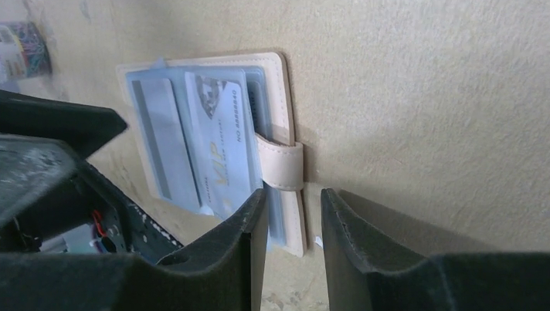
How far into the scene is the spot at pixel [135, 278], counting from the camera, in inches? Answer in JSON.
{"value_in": 1.4}
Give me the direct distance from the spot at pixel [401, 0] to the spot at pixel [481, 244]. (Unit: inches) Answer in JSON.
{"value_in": 3.3}
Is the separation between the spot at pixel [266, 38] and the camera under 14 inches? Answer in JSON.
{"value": true}
